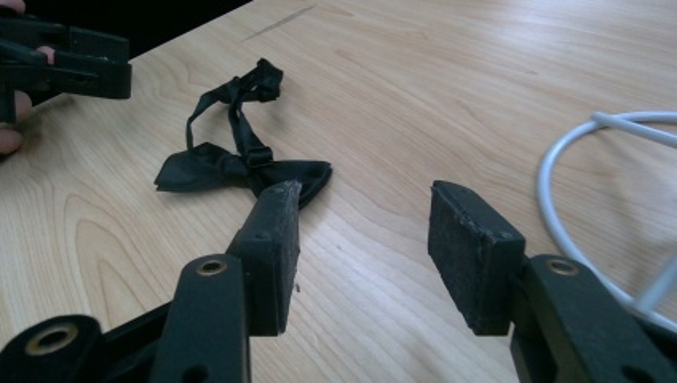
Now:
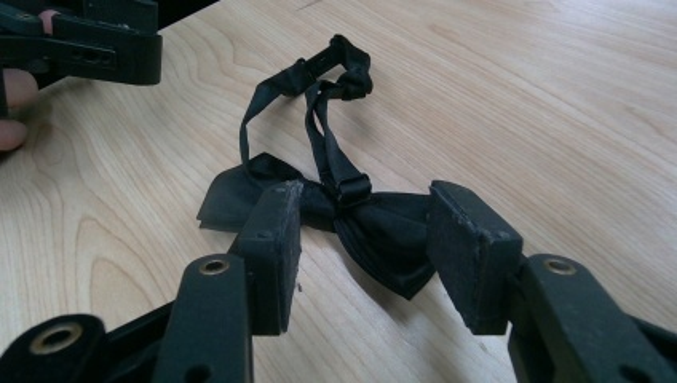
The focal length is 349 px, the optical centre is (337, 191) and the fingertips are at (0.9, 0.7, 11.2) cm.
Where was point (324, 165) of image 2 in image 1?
[239, 142]
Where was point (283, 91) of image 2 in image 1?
[220, 99]
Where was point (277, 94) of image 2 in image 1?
[214, 101]
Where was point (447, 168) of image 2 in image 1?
[333, 145]
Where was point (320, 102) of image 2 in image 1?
[238, 102]
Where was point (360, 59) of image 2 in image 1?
[273, 74]
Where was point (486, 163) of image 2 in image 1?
[358, 140]
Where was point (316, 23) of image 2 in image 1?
[254, 51]
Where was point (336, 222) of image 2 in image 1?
[249, 179]
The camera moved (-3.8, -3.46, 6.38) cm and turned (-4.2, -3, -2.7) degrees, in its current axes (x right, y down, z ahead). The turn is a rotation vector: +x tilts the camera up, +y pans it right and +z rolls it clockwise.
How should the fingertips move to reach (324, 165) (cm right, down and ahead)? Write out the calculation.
Same point in image 1: (239, 142)
Lens distortion: small
With the camera's turn undone = (239, 142) rotated by (4.2, 3, 2.7) degrees = (260, 112)
Disparity in x = 260 − 324 = -64 px
Pixels from centre = 260 − 337 = -77 px
Depth = (focal length × move right − pixels from centre × move ahead) ÷ disparity = (349 × (-3.8) − (-77) × 6.38) ÷ (-64) = (-1326.2 − (-491.26)) ÷ (-64) = -834.94 ÷ (-64) = 13.0 cm
Right of the camera = (x − centre x) × depth ÷ focal length = (324 − 337) × 13.0 ÷ 349 = -0.5 cm
Down from the camera = (y − centre y) × depth ÷ focal length = (165 − 191) × 13.0 ÷ 349 = -1.0 cm
Offset = (right, down, depth) − fingertips = (-0.5, -1.0, 13.0) − (0.9, 0.7, 11.2) = (-1.4, -1.7, 1.8) cm
Between the fingers? no
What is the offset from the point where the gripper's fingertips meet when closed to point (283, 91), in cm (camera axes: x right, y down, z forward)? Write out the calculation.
Same point in image 1: (220, 99)
Lens distortion: small
With the camera's turn undone = (220, 99) rotated by (4.2, 3, 2.7) degrees = (243, 68)
Disparity in x = 243 − 283 = -40 px
Pixels from centre = 243 − 337 = -94 px
Depth = (focal length × move right − pixels from centre × move ahead) ÷ disparity = (349 × (-3.8) − (-94) × 6.38) ÷ (-40) = (-1326.2 − (-599.72)) ÷ (-40) = -726.48 ÷ (-40) = 18.2 cm
Right of the camera = (x − centre x) × depth ÷ focal length = (283 − 337) × 18.2 ÷ 349 = -2.8 cm
Down from the camera = (y − centre y) × depth ÷ focal length = (91 − 191) × 18.2 ÷ 349 = -5.2 cm
Offset = (right, down, depth) − fingertips = (-2.8, -5.2, 18.2) − (0.9, 0.7, 11.2) = (-3.7, -5.9, 7.0) cm
Between the fingers? no
